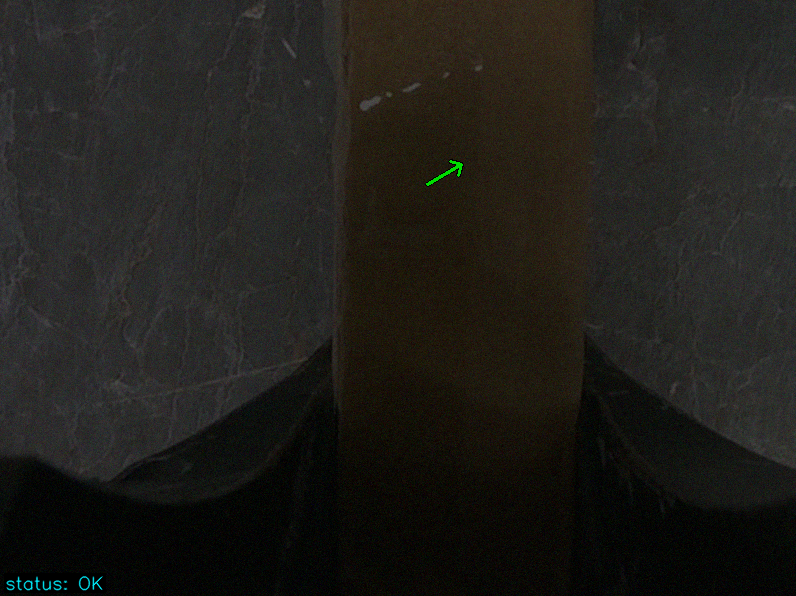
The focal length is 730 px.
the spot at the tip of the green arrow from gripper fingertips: 2.6 in
